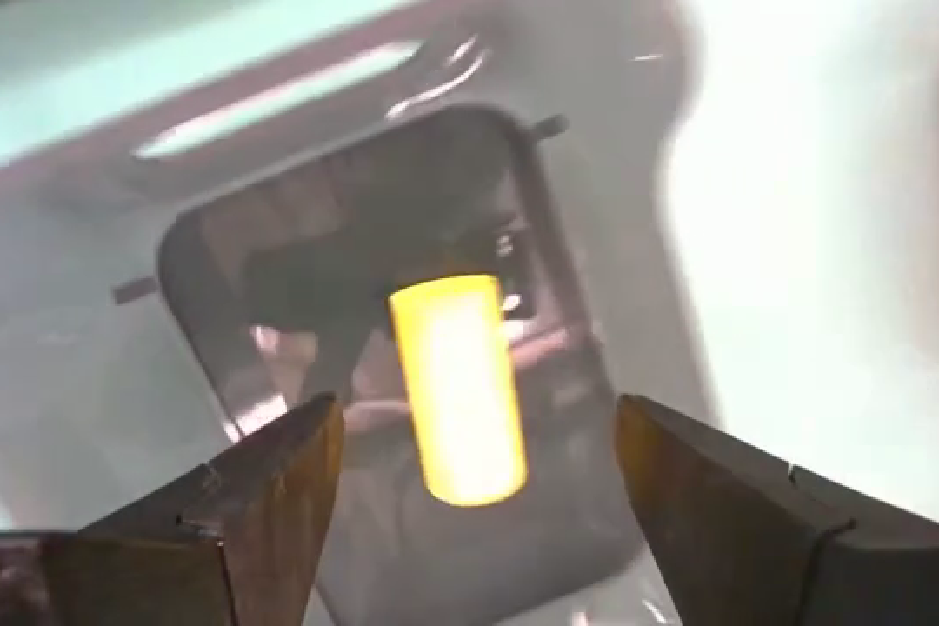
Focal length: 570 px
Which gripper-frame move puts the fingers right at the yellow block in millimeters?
6 millimetres to the left / 7 millimetres up / 40 millimetres forward

